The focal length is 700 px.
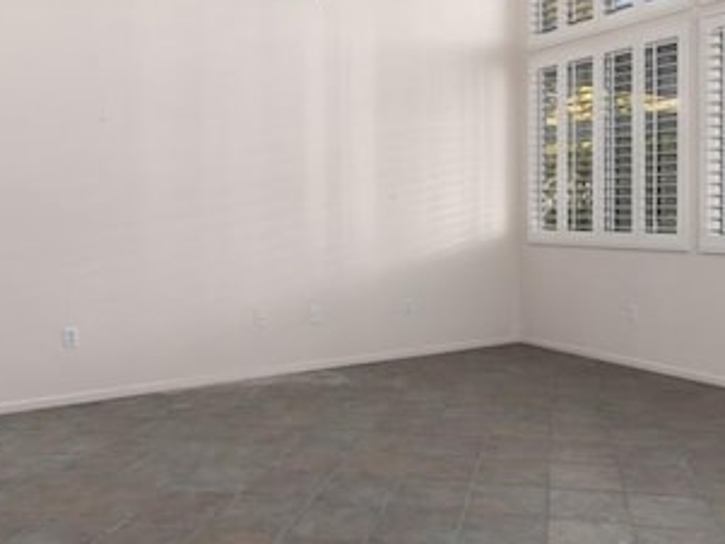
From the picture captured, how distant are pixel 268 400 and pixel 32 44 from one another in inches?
106

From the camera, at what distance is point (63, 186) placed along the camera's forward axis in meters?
4.62

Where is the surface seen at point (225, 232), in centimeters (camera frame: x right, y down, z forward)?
(-96, -30, 513)

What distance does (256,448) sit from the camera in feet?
12.4

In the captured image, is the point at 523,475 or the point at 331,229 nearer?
the point at 523,475

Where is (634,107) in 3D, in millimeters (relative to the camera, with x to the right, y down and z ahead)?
(2107, -1277, 5140)

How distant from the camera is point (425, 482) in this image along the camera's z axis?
3258 mm

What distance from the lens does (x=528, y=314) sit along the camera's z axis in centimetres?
634

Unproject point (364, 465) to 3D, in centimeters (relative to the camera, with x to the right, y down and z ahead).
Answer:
(3, 92, 349)

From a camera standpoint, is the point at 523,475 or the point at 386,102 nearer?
the point at 523,475

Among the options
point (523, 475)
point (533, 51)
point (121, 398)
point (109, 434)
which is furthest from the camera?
point (533, 51)

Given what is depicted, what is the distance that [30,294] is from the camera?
4.57 m

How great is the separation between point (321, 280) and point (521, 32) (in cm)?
293

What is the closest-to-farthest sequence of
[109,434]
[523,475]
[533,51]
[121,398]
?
[523,475] < [109,434] < [121,398] < [533,51]

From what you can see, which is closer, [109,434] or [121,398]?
[109,434]

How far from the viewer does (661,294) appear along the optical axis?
504cm

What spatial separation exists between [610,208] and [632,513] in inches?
123

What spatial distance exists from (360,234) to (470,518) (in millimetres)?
3109

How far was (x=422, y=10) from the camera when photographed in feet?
18.9

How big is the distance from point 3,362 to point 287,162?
7.37 feet

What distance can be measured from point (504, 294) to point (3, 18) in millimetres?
4384

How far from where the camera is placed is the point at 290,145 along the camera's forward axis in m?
5.31

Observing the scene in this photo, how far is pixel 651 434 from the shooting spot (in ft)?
12.4
